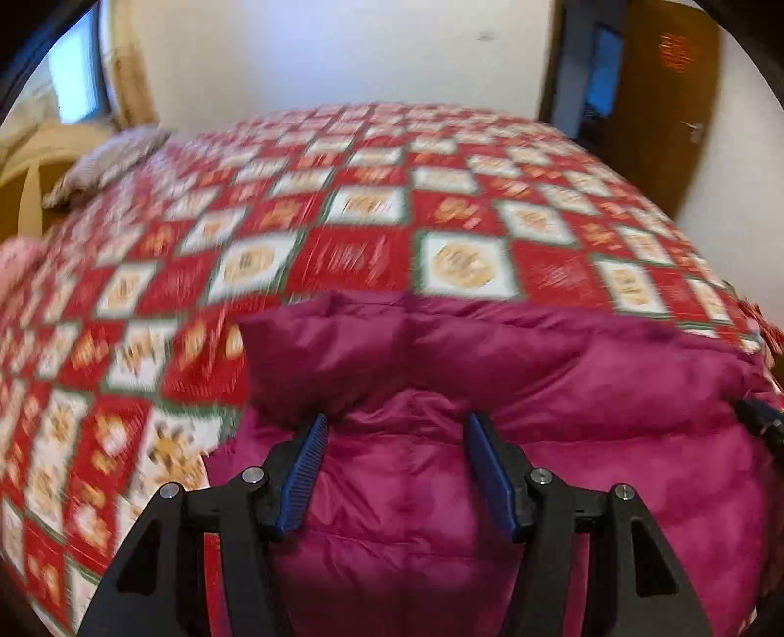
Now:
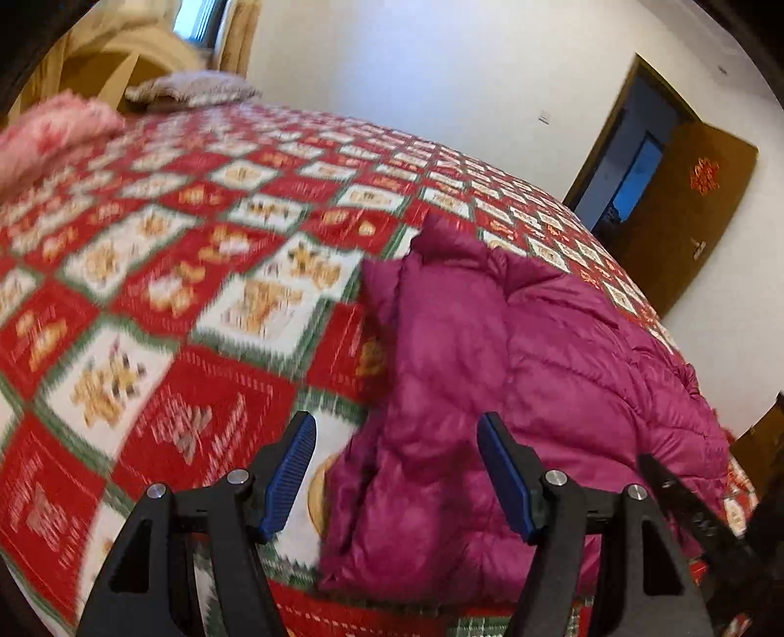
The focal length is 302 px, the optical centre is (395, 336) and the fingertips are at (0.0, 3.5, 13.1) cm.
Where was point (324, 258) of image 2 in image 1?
[186, 440]
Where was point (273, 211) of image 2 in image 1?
[142, 355]
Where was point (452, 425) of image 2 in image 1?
out of view
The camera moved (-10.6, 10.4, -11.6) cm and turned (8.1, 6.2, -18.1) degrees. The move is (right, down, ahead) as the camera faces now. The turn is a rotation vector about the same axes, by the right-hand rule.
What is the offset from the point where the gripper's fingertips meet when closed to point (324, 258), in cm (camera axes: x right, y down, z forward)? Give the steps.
In image 1: (186, 440)
Lens distortion: too large to triangulate
Estimated depth: about 24.2 cm
Right of the camera: about -6.0 cm
Down from the camera: about -6.6 cm
From the fingertips = (right, down, depth) - fingertips = (-6.0, -6.6, 24.2) - (0.0, 3.5, 13.1) = (-6.0, -10.1, 11.1) cm
Would the fingertips close on that exact spot? no
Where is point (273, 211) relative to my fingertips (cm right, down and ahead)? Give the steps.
In image 1: (142, 355)
Lens distortion: too large to triangulate
Estimated depth: about 28.9 cm
Right of the camera: about -13.2 cm
Down from the camera: about -13.7 cm
From the fingertips = (right, down, depth) - fingertips = (-13.2, -13.7, 28.9) - (0.0, 3.5, 13.1) = (-13.2, -17.2, 15.8) cm
Would the fingertips close on that exact spot? no
